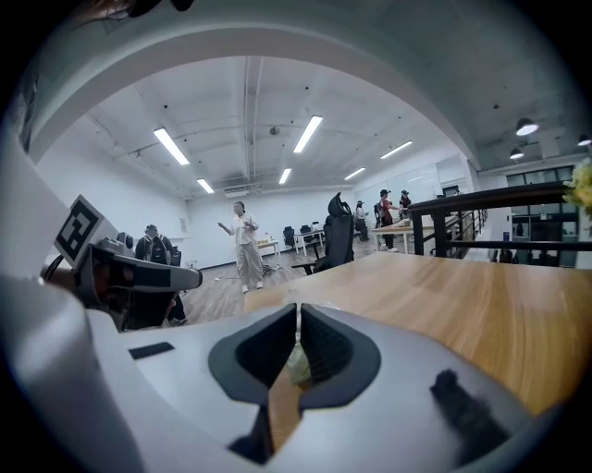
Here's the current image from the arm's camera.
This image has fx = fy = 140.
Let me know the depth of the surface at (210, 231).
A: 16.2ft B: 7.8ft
A
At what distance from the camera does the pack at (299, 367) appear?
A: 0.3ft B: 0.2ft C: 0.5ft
C
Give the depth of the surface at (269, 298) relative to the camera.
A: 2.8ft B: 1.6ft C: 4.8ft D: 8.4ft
B
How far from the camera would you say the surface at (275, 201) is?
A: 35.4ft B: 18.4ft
B
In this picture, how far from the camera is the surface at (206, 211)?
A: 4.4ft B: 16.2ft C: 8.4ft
B
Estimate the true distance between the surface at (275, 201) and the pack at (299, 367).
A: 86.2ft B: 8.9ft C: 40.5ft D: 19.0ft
D
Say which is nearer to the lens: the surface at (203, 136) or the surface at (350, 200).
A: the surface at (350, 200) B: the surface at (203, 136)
B
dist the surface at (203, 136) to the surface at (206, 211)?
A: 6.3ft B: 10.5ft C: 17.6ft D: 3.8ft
B
